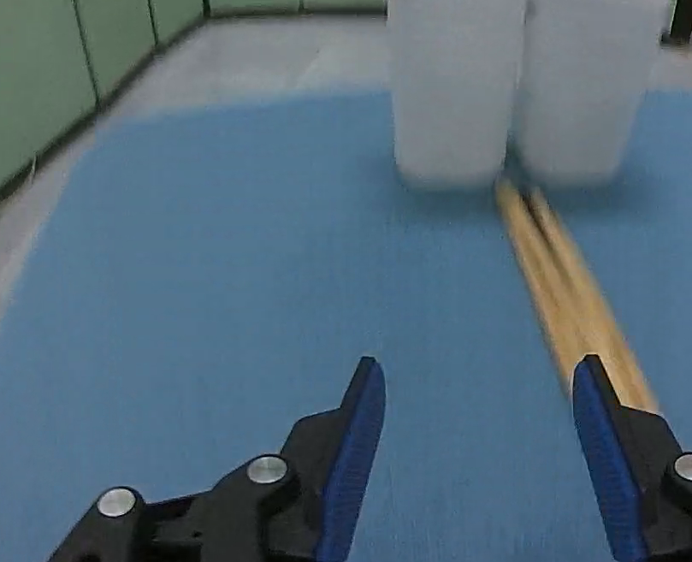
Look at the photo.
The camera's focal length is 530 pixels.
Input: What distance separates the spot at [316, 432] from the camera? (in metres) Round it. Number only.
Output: 0.10
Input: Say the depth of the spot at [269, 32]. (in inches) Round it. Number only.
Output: 77
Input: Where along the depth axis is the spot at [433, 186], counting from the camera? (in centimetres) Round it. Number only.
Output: 30
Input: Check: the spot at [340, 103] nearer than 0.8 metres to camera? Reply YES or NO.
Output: YES
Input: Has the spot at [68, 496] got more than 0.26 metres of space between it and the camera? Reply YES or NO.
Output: NO
